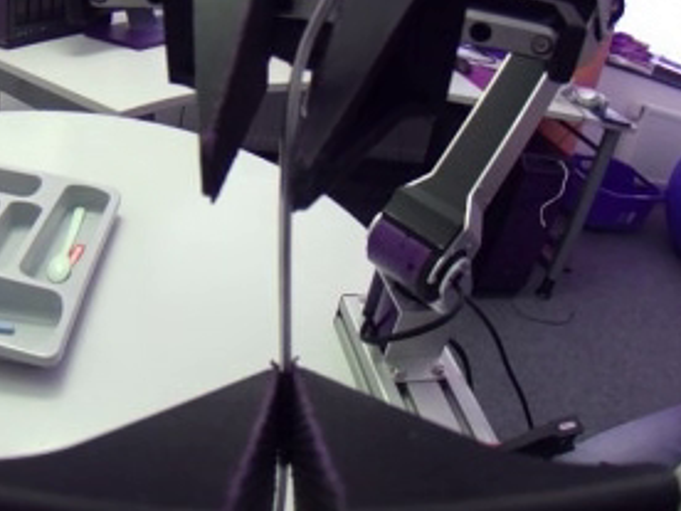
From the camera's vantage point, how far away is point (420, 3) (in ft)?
0.406

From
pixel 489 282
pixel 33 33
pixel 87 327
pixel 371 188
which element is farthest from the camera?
pixel 371 188

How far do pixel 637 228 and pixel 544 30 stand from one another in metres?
3.060

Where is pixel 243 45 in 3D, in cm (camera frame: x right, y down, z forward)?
(-1.9, -4.2, 10.4)

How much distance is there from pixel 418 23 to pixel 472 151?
32.0cm

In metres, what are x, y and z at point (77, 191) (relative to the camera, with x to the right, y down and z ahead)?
(-0.312, -0.075, 0.612)

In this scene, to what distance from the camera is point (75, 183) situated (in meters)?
0.608

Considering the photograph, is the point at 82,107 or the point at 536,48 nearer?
the point at 536,48

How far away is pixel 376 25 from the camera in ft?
0.368

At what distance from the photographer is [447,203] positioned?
0.430 m

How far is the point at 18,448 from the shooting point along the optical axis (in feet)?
1.169

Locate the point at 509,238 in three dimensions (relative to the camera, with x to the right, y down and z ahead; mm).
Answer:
(570, -54, 1824)

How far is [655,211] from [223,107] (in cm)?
361.7

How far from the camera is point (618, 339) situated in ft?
6.215

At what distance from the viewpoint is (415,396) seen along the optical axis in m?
0.452

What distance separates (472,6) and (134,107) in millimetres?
909

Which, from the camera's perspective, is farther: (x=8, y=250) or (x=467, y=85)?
(x=467, y=85)

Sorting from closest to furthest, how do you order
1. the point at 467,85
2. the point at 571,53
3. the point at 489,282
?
the point at 571,53
the point at 467,85
the point at 489,282

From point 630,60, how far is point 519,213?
1.725m

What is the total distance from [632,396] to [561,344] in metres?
0.317

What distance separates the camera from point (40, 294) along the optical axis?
0.460 m

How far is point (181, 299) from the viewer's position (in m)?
0.546

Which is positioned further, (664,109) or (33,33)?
(664,109)
